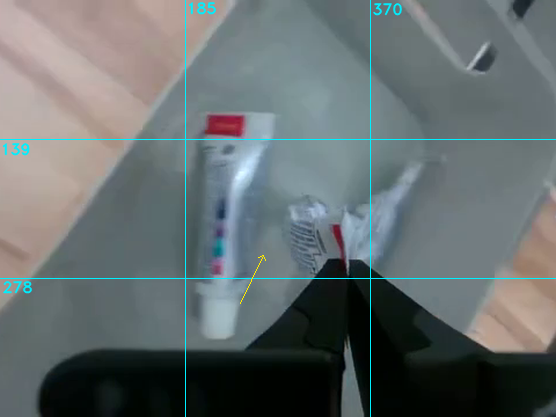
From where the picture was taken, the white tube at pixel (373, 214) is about 18.2 cm away.
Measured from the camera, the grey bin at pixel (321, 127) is 19.5 cm away.
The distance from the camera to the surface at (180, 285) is 18.2 cm.
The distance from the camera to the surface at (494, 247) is 15.0 cm.
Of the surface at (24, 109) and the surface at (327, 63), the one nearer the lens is the surface at (24, 109).
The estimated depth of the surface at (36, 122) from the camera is 15.7 cm.
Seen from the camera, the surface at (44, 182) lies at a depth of 16.0 cm.
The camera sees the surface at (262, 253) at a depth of 19.3 cm.
